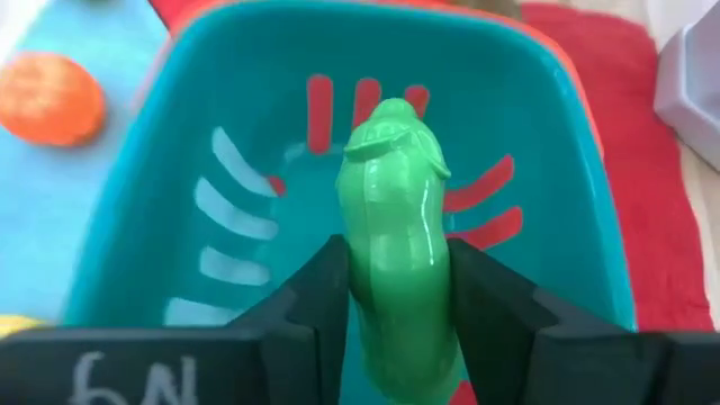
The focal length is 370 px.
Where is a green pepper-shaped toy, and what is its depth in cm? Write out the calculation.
Position in the image: (394, 174)
Edge pixels: (351, 255), (447, 250)
Size in pixels = √((447 - 351)² + (255 - 250)²) = 96 px
Actual size ≈ 2.5 cm
Distance from the camera = focal length × actual size / size in pixels = 370 × 2.5 / 96 = 9.6 cm
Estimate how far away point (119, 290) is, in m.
0.12
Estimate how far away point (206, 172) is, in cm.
17.0
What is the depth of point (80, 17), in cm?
25.5
